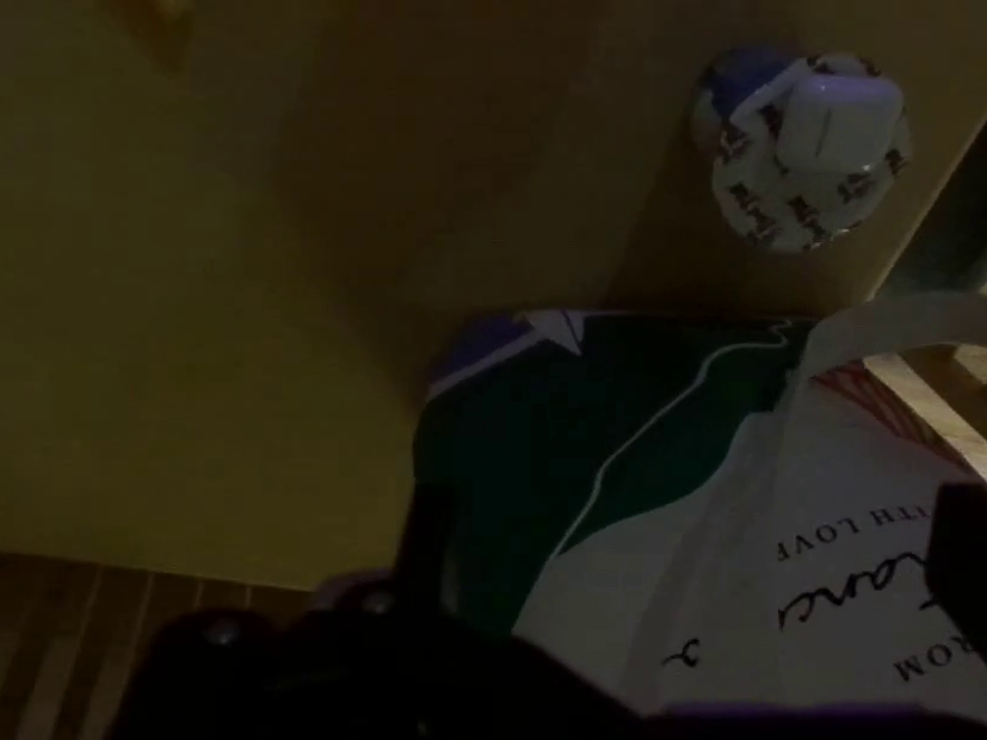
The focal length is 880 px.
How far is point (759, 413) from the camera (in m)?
0.42
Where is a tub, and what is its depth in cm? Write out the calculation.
Pixel: (764, 196)
Edges: (791, 253), (806, 56)
Size in the image = sqrt((806 - 791)^2 + (253 - 56)^2) = 198 px
Physical size ≈ 9.5 cm
Depth = focal length * physical size / size in the image = 880 * 9.5 / 198 = 42.2 cm
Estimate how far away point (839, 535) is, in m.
0.36
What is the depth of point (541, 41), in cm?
45.1
